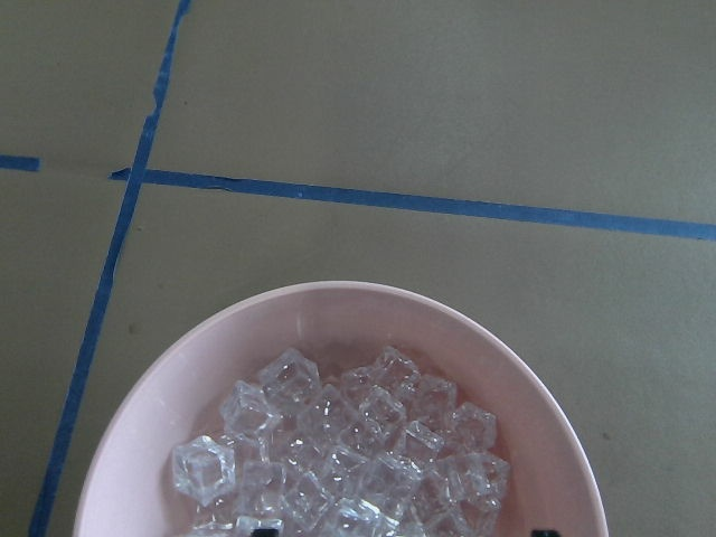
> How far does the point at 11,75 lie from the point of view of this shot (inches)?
around 15.0 in
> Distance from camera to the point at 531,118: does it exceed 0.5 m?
no
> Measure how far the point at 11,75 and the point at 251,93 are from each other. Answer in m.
around 0.185 m
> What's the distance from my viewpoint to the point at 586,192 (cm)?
around 32.4 cm
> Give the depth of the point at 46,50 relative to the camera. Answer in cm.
around 38.5 cm
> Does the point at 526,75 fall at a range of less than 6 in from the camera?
no
